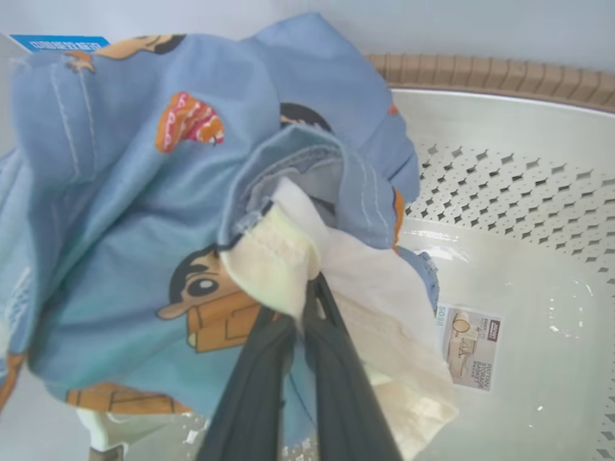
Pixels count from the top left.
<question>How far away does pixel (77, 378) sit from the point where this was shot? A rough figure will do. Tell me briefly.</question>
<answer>In this image, the depth of pixel (77, 378) is roughly 0.09 metres.</answer>
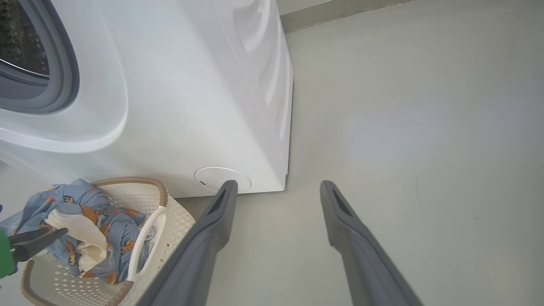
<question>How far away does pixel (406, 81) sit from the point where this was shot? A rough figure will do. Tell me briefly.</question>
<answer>In this image, the depth of pixel (406, 81) is roughly 0.52 metres.</answer>
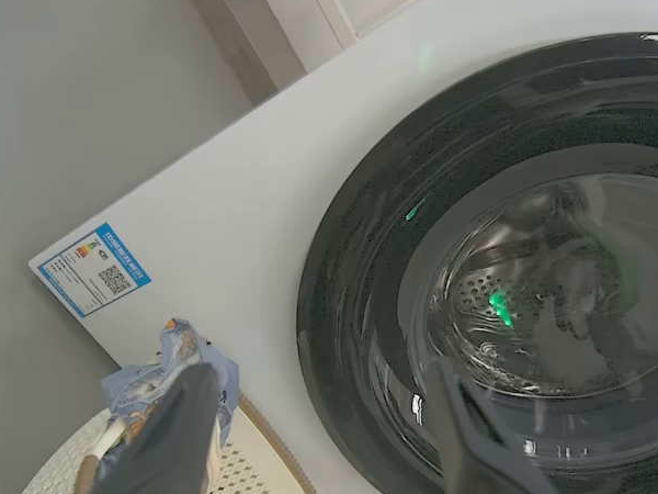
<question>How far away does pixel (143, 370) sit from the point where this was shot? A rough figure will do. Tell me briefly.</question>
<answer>In this image, the depth of pixel (143, 370) is roughly 0.38 metres.</answer>
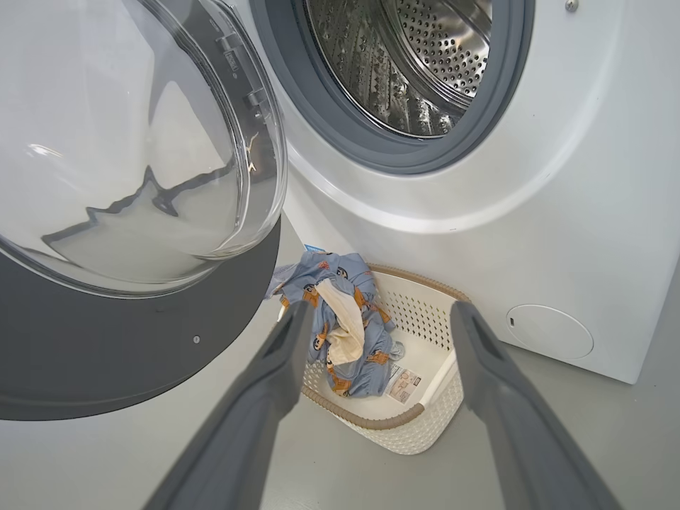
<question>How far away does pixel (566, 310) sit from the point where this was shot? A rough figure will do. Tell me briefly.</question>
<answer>In this image, the depth of pixel (566, 310) is roughly 0.39 metres.</answer>
